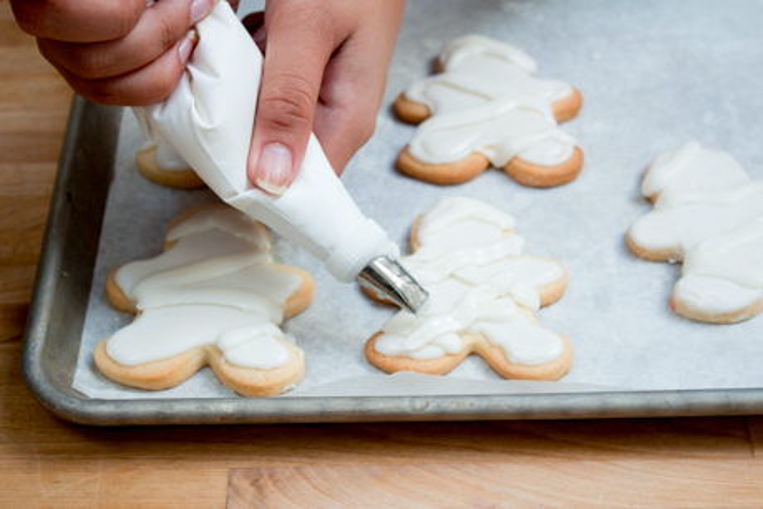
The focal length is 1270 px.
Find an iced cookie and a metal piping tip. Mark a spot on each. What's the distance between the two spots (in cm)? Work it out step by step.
Iced cookie: pixel (208, 309), depth ~ 46.4 cm
Metal piping tip: pixel (393, 284), depth ~ 43.3 cm
Difference across the image ~ 6.8 cm
Depth difference = 46.4 - 43.3 = 3.1 cm
Total distance = sqrt(difference across the image**2 + depth difference**2) = sqrt(6.8**2 + 3.1**2) = 7.5 cm
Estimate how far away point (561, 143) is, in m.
0.52
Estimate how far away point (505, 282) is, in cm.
46.6
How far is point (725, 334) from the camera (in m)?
0.46
